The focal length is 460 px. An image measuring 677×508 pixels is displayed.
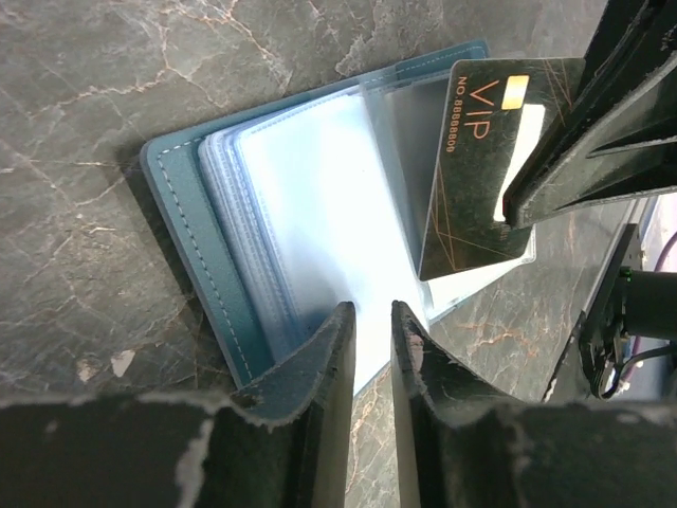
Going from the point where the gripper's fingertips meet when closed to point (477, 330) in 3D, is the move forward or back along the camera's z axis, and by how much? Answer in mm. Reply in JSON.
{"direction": "forward", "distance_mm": 85}

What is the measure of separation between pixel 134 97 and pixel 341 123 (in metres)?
0.060

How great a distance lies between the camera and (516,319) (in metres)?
0.269

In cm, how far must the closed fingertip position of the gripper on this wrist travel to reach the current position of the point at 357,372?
2.3

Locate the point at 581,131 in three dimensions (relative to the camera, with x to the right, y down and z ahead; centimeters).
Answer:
(8.7, -4.4, 15.7)

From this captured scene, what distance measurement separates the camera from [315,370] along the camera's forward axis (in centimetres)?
9.0

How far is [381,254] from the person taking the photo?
162 mm

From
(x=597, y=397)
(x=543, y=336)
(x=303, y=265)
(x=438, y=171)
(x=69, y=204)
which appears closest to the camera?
(x=69, y=204)

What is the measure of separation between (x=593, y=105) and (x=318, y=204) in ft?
0.345

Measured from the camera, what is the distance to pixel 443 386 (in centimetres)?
7.9

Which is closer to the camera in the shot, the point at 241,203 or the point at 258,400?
the point at 258,400

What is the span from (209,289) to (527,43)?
0.822 ft

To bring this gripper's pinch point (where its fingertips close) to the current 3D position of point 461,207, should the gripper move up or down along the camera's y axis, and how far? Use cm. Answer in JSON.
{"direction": "up", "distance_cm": 3.7}

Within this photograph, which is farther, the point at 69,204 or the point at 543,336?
the point at 543,336

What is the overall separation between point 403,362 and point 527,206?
0.104m

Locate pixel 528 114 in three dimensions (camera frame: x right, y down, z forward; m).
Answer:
(0.066, -0.049, 0.155)

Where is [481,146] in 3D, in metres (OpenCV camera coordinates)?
(0.050, -0.037, 0.155)

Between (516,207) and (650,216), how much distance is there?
0.493 metres

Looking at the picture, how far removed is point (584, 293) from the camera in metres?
0.367

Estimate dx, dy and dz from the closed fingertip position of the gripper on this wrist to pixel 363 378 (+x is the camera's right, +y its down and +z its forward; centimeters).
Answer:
(-0.2, 2.5, 1.1)

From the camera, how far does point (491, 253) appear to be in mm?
188

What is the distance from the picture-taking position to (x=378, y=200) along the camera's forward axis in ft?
0.522

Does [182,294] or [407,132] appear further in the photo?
[407,132]

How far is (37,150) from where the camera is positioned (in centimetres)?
9.9

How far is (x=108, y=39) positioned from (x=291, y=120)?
47 millimetres

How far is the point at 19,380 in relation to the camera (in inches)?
3.85

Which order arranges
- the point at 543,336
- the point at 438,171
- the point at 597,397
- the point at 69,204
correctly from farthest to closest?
the point at 597,397 > the point at 543,336 > the point at 438,171 > the point at 69,204
